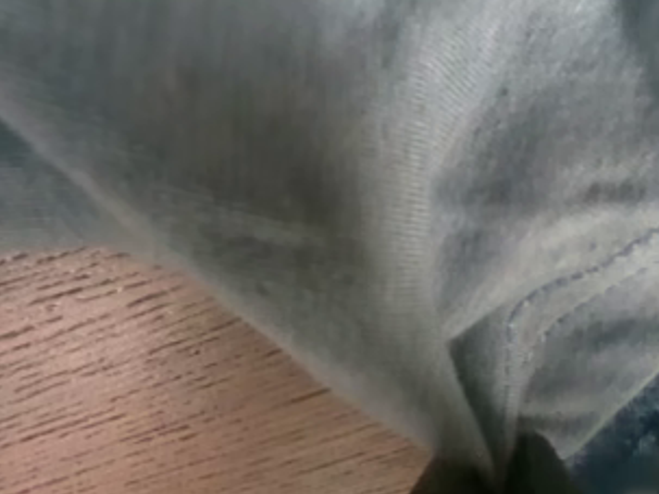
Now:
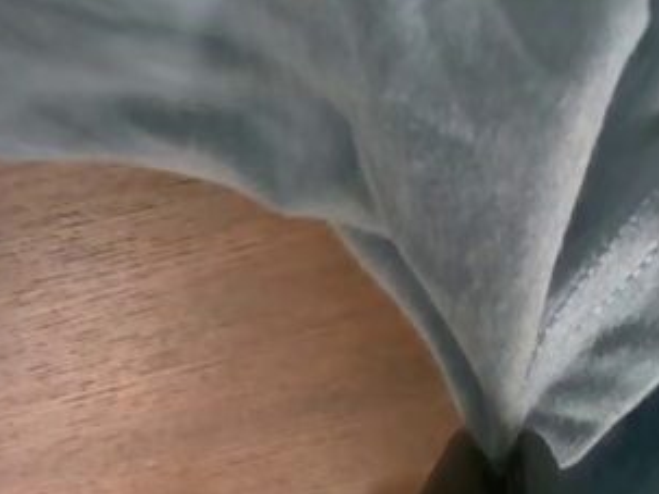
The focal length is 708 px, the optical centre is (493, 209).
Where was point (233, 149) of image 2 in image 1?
out of view
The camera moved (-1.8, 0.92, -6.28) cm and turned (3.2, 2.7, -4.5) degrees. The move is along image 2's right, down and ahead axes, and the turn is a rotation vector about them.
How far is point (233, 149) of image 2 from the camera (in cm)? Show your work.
Same point in image 1: out of view, so can't triangulate
Depth by eye: about 13.6 cm
